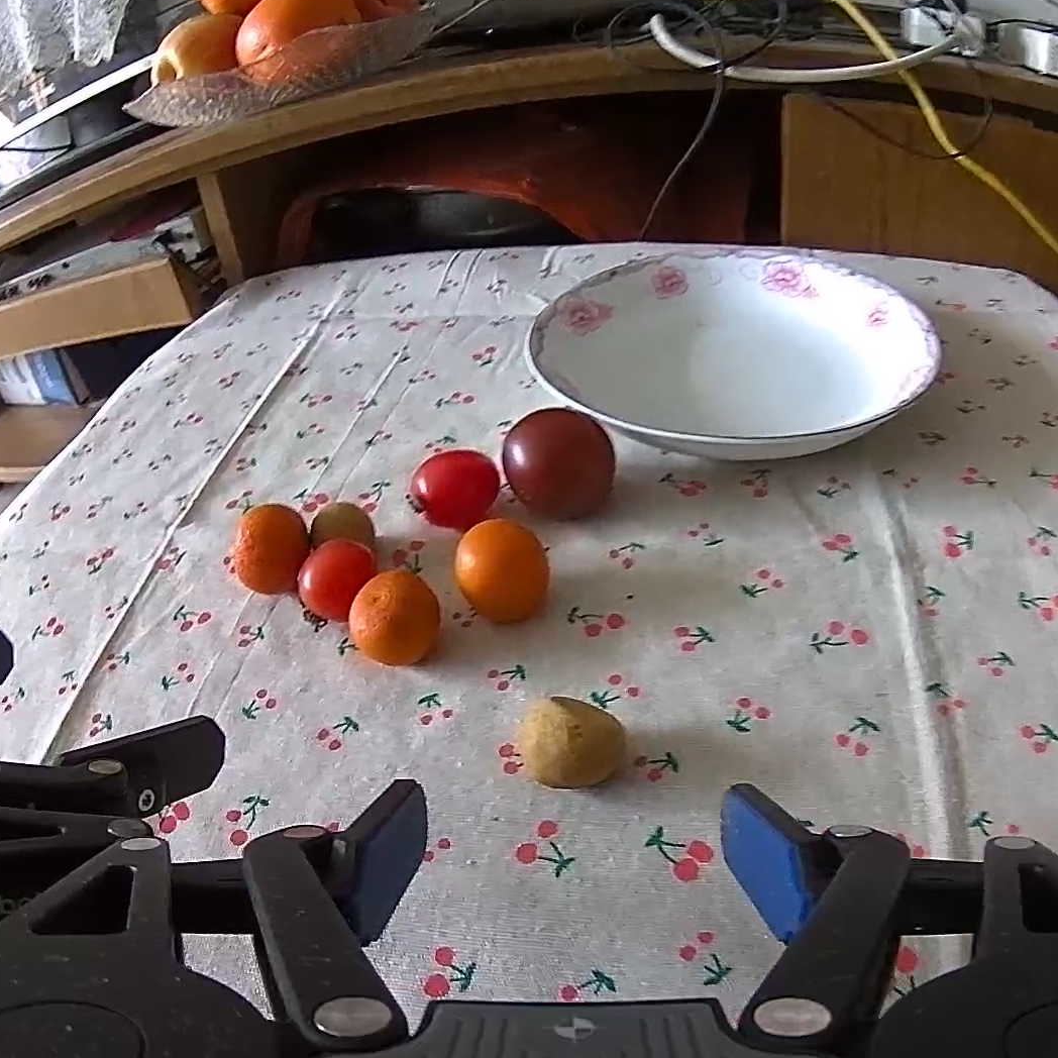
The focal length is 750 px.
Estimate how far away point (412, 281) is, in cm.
44.5
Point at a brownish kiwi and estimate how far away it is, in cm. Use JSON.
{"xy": [343, 523], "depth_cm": 26.4}
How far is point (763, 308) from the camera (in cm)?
36.2
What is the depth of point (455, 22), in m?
0.440
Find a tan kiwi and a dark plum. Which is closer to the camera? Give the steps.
Tan kiwi: pixel (572, 740), depth ≈ 19.4 cm
Dark plum: pixel (557, 462), depth ≈ 26.5 cm
Compare the depths: 19.4 < 26.5
Answer: tan kiwi
